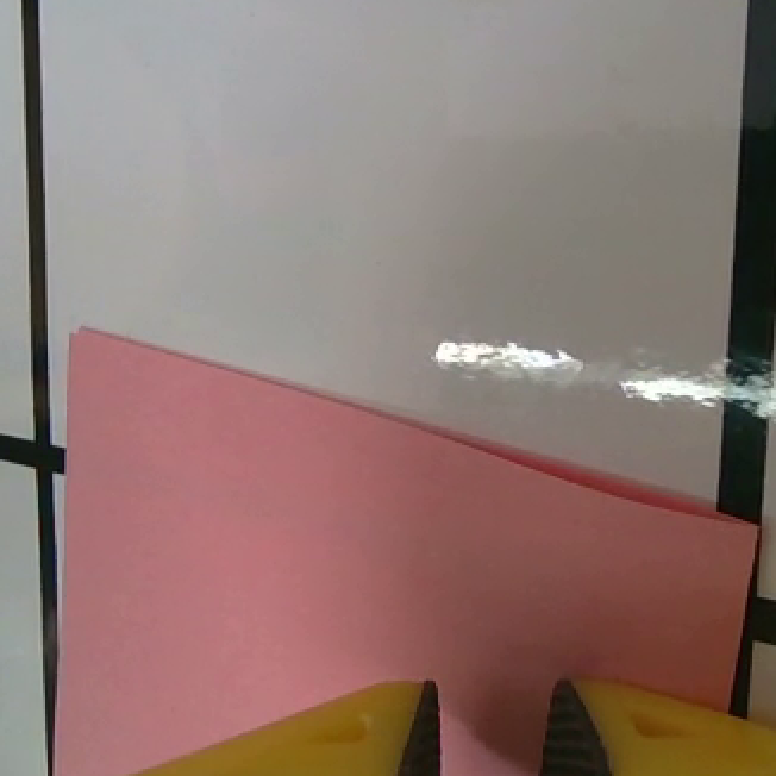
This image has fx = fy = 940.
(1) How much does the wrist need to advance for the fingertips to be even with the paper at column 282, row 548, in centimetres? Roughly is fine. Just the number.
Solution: 2
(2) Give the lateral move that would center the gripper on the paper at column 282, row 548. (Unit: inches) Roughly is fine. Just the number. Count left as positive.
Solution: +1
